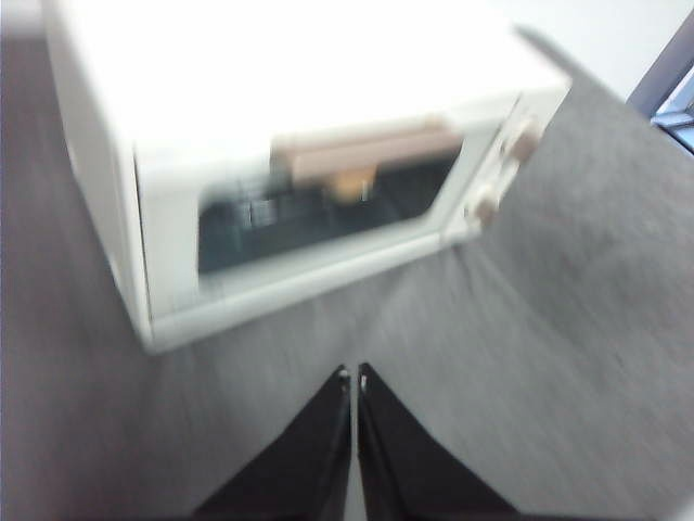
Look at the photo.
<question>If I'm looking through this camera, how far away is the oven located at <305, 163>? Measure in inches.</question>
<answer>approximately 11.3 in</answer>
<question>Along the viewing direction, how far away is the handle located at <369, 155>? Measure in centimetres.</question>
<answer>approximately 31.2 cm</answer>
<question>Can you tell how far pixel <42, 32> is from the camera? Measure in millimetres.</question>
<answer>approximately 630 mm</answer>
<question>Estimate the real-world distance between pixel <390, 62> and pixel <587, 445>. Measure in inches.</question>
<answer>approximately 14.5 in</answer>
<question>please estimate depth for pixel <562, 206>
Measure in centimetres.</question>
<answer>approximately 68.6 cm</answer>
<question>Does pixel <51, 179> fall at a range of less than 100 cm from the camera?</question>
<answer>yes</answer>
